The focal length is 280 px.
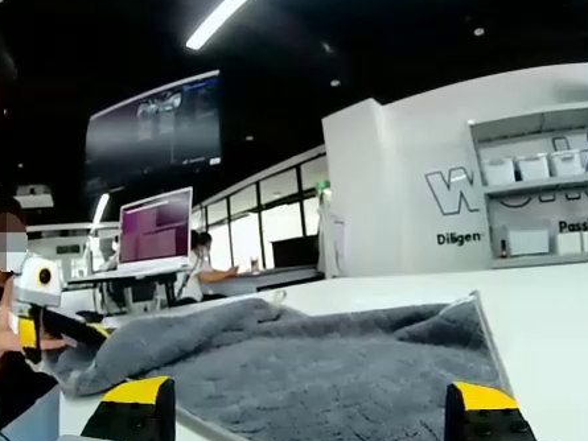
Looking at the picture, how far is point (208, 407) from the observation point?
0.573 ft

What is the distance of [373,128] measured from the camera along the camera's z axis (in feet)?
9.439

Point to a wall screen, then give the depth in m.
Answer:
(152, 118), 0.846 m

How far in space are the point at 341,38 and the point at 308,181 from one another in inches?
97.85

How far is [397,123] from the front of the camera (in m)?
2.929

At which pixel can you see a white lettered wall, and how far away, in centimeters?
(394, 193), 278.5 centimeters

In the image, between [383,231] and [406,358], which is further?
[383,231]

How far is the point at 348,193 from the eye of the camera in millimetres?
3072

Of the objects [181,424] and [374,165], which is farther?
[374,165]

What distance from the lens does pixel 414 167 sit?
277.7cm

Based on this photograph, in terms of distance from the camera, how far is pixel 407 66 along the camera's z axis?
2502mm

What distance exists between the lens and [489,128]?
187.3cm

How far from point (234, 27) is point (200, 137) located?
1.892m

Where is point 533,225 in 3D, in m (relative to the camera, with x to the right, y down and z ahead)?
(2.178, -0.051, 1.875)

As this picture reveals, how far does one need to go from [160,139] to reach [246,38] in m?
1.954

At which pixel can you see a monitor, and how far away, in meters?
(153, 227), 0.869 meters

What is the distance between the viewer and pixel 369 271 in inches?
112.50

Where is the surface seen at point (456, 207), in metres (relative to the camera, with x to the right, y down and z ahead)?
(1.601, -0.170, 2.446)

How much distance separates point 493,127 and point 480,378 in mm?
2472

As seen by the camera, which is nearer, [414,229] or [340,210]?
[414,229]
